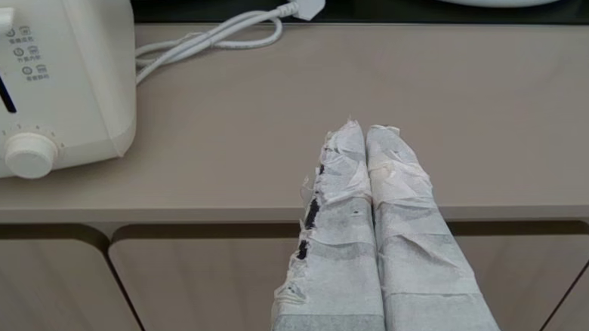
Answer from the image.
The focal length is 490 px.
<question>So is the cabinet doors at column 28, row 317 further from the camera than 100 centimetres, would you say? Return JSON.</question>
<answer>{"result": false}</answer>
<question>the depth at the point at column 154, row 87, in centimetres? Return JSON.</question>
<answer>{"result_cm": 47.8}</answer>
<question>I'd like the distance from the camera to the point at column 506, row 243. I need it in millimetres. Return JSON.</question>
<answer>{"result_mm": 395}</answer>
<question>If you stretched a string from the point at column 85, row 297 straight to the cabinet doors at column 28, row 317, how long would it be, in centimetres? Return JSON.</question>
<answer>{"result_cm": 7.8}</answer>
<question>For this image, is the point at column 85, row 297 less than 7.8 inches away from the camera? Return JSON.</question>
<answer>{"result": false}</answer>
